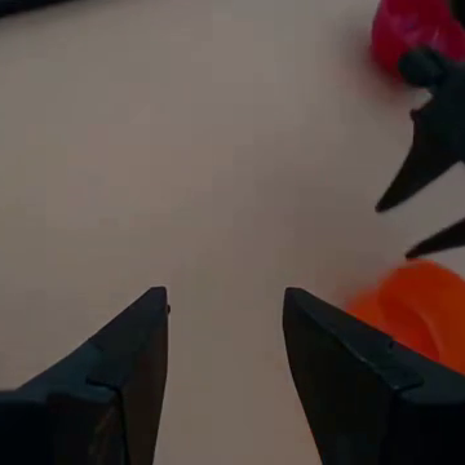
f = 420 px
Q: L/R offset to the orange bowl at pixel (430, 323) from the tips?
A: 16.2cm to the right.
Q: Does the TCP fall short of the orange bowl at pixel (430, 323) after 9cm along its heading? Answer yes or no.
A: Yes.
